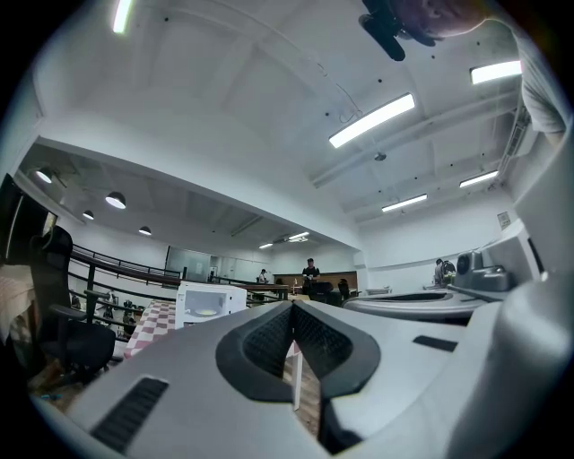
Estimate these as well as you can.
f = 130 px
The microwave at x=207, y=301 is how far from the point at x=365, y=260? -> approx. 16.6 feet
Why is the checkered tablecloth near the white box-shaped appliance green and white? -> It's actually red and white.
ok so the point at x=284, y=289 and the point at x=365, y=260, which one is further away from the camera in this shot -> the point at x=365, y=260
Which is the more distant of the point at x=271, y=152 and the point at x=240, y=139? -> the point at x=271, y=152
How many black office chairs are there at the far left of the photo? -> There is one black office chair at the far left.
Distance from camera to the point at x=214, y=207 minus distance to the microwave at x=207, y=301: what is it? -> approx. 12.2 feet
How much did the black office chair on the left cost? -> Can't tell from the photo.
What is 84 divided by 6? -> It's 14.
